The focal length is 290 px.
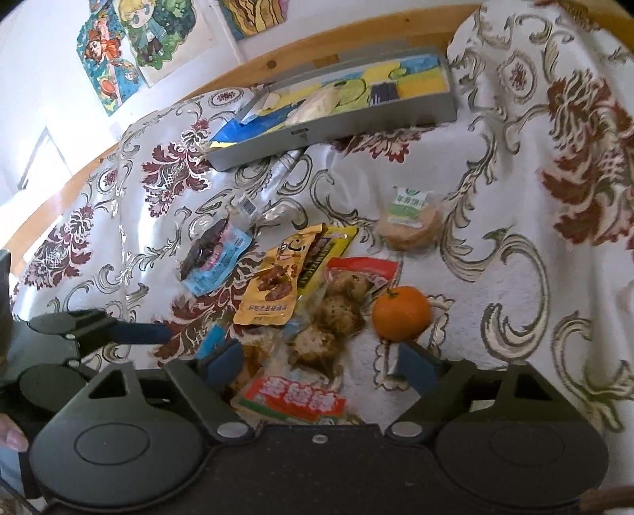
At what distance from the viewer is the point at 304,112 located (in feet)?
1.119

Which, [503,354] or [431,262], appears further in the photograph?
[431,262]

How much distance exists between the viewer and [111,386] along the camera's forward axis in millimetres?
67

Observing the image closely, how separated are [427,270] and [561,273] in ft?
0.319

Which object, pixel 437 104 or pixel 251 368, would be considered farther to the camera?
pixel 437 104

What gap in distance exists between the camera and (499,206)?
204 mm

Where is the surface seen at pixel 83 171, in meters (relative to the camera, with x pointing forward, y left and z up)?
(0.509, 0.572, 0.245)

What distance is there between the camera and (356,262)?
0.236 meters

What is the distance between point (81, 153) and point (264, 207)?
3.809 feet

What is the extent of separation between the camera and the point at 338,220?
0.959ft

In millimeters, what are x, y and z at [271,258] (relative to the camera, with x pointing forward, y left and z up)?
(270, 46, 14)

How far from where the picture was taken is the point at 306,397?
16.2cm

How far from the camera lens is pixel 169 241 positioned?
0.374m

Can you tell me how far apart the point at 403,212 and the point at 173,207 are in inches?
12.90

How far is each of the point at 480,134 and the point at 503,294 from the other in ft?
0.564

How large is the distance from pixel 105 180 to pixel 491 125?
63.7 cm

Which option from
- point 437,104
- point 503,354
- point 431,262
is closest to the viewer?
point 503,354

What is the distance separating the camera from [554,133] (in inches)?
6.71

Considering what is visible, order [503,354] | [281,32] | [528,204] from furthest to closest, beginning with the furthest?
1. [281,32]
2. [528,204]
3. [503,354]

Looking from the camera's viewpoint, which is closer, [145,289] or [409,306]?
[409,306]

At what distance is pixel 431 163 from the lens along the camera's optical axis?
0.804 ft

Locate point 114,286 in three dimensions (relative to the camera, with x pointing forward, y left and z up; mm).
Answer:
(360, 303, -19)

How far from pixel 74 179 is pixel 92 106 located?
0.472 m
